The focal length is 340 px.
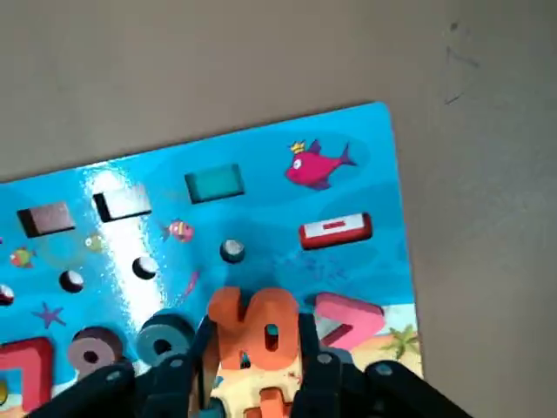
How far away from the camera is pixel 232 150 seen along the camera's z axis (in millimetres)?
152

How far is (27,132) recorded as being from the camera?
15.6cm

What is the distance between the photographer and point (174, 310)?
0.173m

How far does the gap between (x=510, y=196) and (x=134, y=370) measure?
211 mm

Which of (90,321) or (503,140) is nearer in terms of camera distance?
(503,140)

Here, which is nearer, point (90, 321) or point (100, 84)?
point (100, 84)

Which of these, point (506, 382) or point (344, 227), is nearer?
point (344, 227)

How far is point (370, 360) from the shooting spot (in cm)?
17.8

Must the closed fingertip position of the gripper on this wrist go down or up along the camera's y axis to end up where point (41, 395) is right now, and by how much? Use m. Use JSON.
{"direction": "down", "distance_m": 0.046}

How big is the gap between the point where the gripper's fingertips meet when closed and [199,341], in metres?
0.040

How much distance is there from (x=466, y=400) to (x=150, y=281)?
0.606ft

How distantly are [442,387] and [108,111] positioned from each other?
8.82 inches

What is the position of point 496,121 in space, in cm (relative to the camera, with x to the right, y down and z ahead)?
(9.6, -3.9, 14.8)

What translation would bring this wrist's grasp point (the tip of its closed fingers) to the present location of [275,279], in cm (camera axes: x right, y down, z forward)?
(0.7, -2.0, 1.1)

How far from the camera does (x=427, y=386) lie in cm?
9.4

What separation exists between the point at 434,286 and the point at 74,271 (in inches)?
7.18

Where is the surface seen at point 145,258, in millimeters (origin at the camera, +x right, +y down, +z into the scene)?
(-67, 24, 168)

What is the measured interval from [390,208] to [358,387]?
0.083 meters

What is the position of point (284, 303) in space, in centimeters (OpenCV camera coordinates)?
(0.2, 4.0, 14.3)

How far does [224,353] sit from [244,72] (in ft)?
0.407

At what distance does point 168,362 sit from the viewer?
0.349ft

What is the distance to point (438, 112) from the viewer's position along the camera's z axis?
5.82 inches

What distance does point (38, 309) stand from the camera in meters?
0.175

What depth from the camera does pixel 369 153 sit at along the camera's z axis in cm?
15.0

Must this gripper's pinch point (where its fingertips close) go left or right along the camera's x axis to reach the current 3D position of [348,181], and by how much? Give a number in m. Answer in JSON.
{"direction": "right", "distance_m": 0.040}
